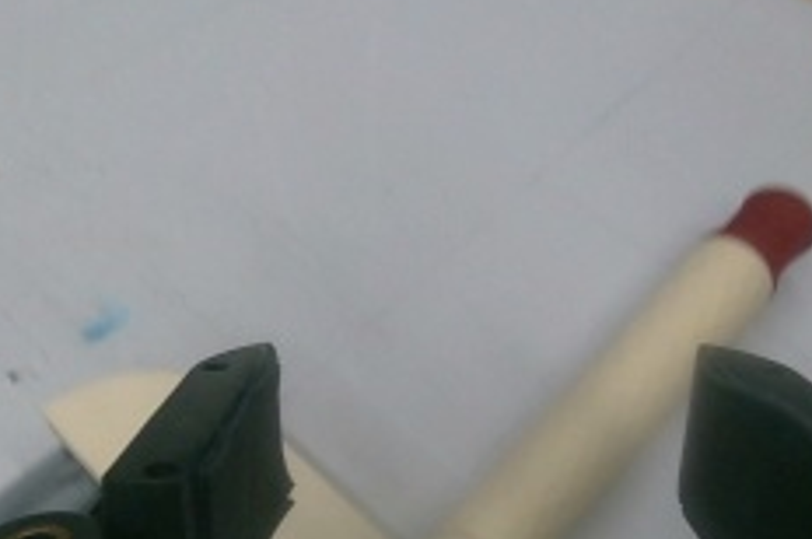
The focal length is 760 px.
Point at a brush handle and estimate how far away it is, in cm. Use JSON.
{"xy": [593, 432], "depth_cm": 18.1}
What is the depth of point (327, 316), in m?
0.193
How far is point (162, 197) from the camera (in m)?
0.207
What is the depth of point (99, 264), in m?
0.194
